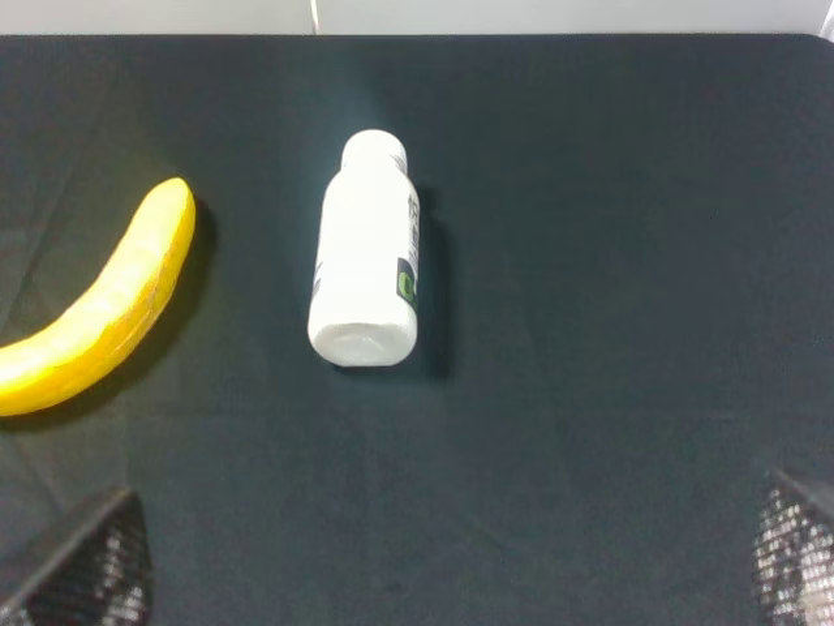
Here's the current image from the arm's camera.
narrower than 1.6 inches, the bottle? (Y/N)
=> N
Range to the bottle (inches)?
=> 16.6 inches
